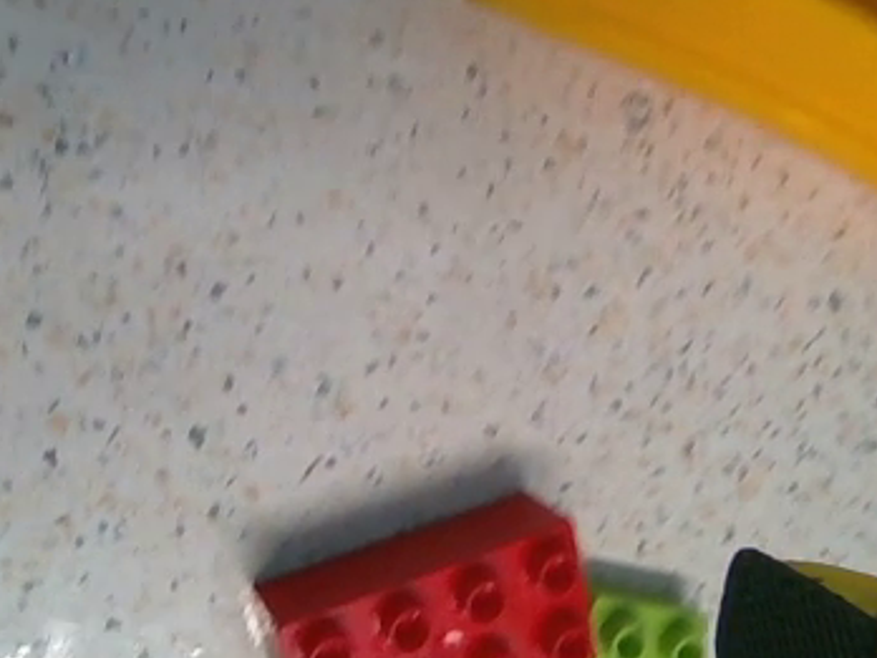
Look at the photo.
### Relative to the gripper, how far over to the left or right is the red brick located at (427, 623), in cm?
Right by 2.3cm

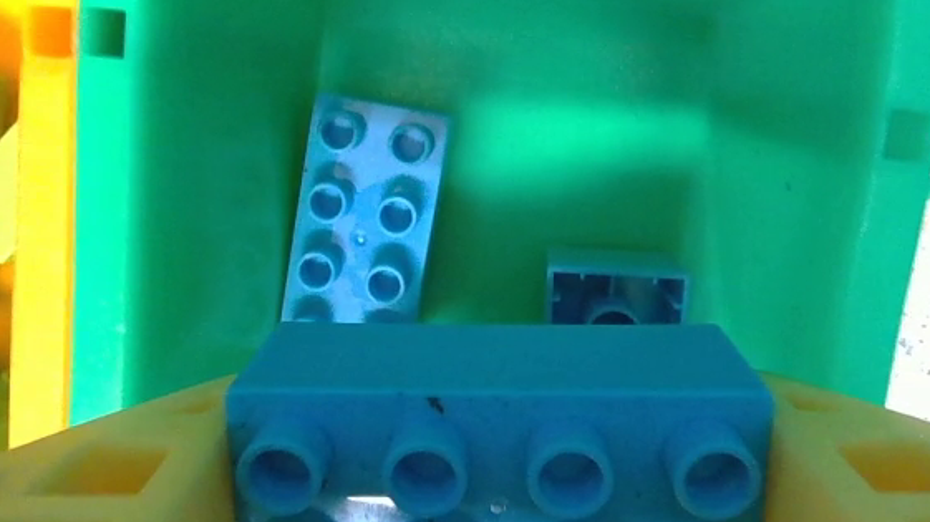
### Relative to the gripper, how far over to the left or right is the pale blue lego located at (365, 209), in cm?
Left by 3.0cm

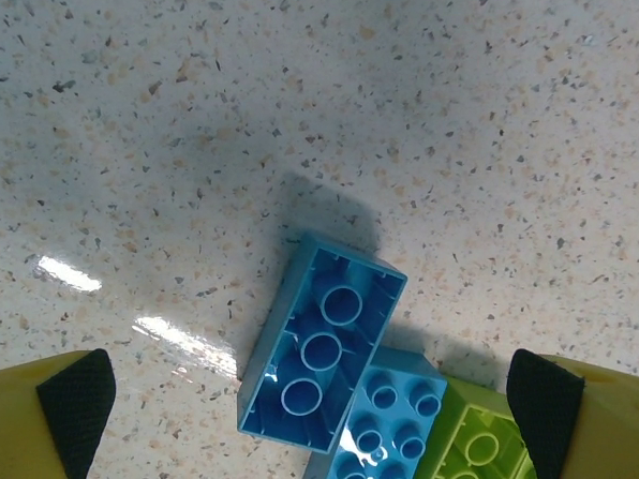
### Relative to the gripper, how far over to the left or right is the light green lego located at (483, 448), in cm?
Right by 6.2cm

